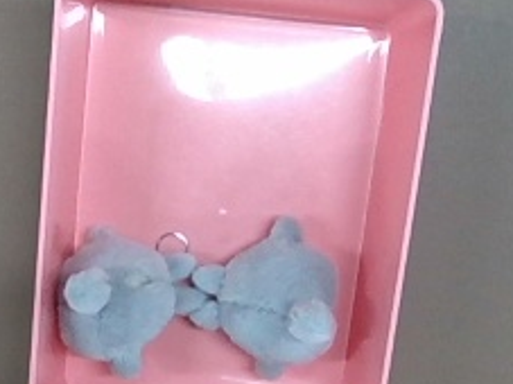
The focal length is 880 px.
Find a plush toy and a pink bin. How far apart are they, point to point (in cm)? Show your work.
Plush toy: pixel (274, 294), depth ≈ 61.2 cm
Pink bin: pixel (224, 102), depth ≈ 64.9 cm
Gap across the image ≈ 14.7 cm
Depth gap = 64.9 - 61.2 = 3.7 cm
Distance = sqrt(gap across the image^2 + depth gap^2) = sqrt(14.7^2 + 3.7^2) = 15.2 cm
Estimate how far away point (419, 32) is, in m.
0.569
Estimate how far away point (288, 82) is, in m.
0.643
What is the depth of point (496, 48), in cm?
63.3
